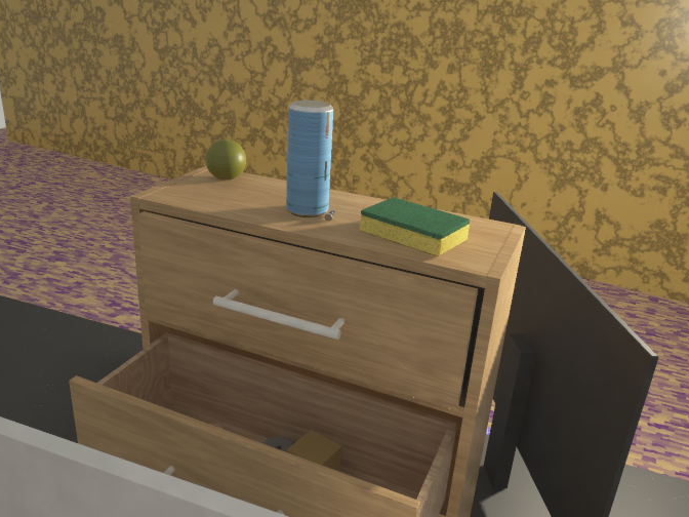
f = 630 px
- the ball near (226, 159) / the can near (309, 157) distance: 7 inches
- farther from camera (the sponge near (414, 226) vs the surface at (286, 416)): the surface at (286, 416)
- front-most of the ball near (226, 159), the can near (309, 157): the can
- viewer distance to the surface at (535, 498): 41 inches
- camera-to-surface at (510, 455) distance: 41 inches
